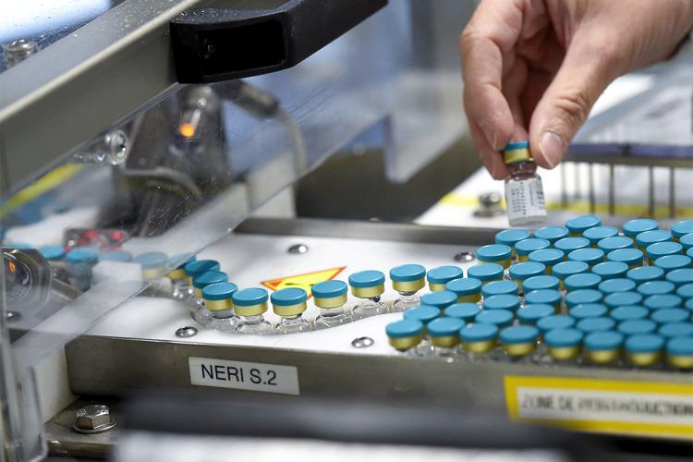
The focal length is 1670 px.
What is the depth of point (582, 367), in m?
0.575
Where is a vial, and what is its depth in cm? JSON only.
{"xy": [523, 187], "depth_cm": 69.9}
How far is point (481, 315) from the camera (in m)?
0.597
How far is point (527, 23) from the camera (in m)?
0.781
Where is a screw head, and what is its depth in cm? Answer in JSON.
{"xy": [93, 419], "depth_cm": 62.7}
